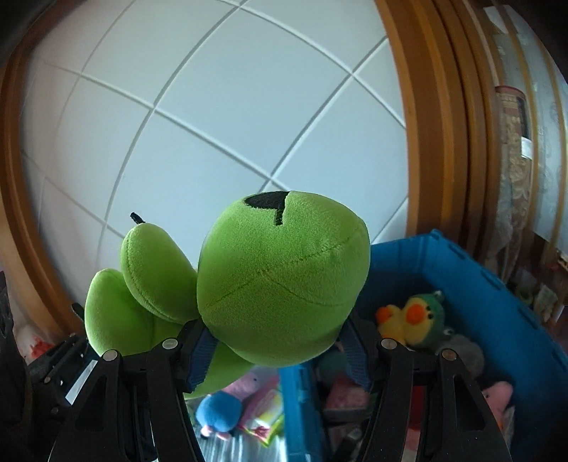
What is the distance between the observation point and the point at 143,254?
0.305 ft

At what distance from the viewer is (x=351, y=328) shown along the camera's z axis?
0.092 m

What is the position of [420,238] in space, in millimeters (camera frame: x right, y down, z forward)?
(345, -8, 456)

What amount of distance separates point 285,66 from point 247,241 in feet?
2.018

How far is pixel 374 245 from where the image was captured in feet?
1.494

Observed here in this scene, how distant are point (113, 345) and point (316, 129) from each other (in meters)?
0.630

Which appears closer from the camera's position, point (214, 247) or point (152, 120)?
point (214, 247)

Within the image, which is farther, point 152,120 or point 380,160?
point 380,160

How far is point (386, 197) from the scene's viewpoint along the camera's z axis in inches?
25.85

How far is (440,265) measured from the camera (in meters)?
0.410

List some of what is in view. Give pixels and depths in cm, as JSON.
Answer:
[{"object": "blue bin", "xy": [462, 270], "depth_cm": 33.6}, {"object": "yellow duck", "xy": [412, 320], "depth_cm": 37.4}]

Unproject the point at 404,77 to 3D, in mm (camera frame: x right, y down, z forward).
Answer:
(354, -466, 412)

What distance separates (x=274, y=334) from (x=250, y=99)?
1.965 ft

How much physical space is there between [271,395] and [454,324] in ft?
1.450

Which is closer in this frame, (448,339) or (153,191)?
(448,339)

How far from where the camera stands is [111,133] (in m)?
0.472

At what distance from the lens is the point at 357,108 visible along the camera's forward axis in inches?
20.92

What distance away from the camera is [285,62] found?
0.460 metres
